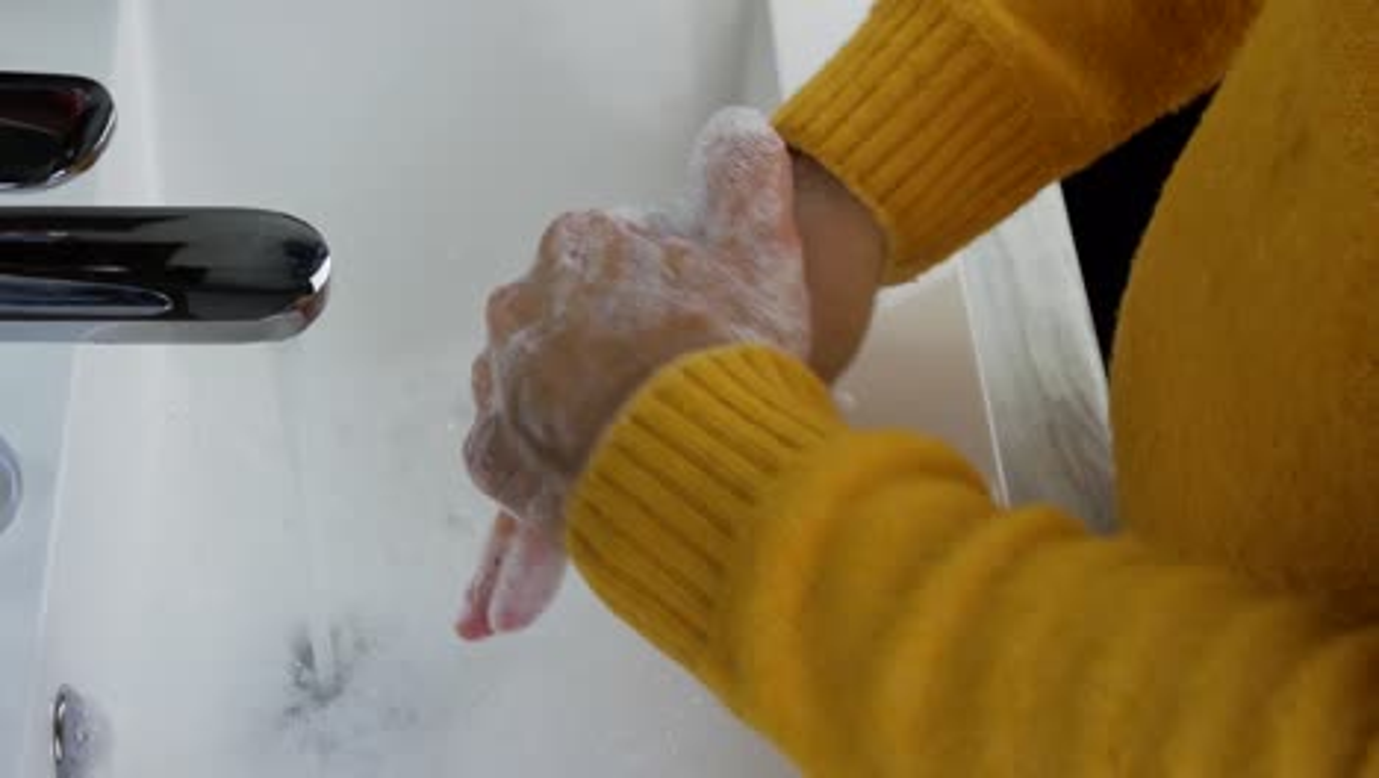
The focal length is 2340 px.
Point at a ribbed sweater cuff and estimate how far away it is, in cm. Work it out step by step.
Pixel: (690, 487)
Opposite edges: (617, 611), (770, 352)
Size in pixels = √((770 − 617)² + (611 − 352)²) = 301 px
True size ≈ 8.3 cm
Distance = focal length × true size / size in pixels = 2340 × 8.3 / 301 = 64.5 cm
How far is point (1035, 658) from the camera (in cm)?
58.4
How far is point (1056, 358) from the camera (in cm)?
89.6
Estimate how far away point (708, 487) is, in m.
0.637
